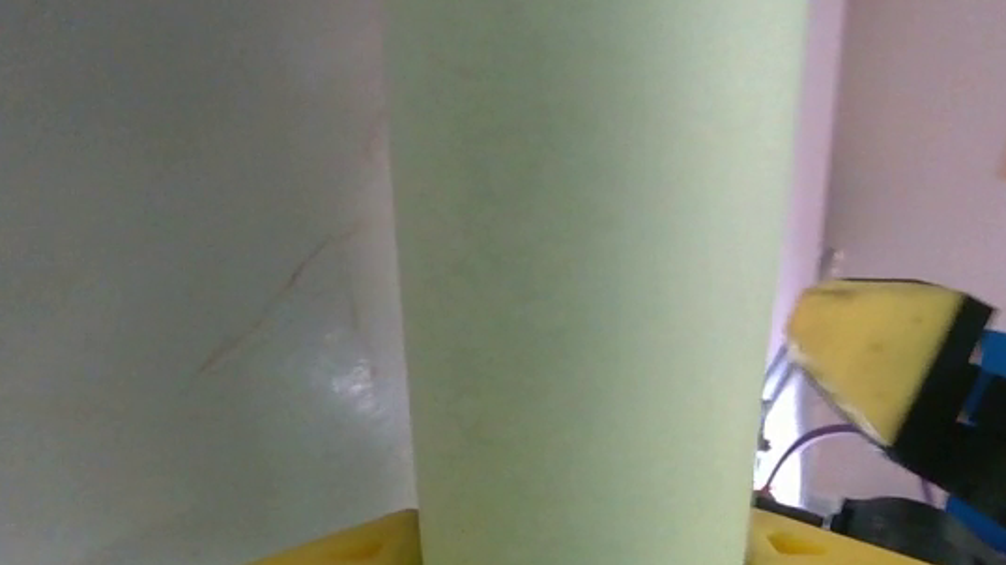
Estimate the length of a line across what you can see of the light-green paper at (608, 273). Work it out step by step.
Physical size ≈ 3.0 cm
Opposite edges: (402, 273), (775, 273)
Size in pixels = 775 − 402 = 373 px
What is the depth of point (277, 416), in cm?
15.2
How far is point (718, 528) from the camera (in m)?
0.06
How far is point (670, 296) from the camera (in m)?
0.05
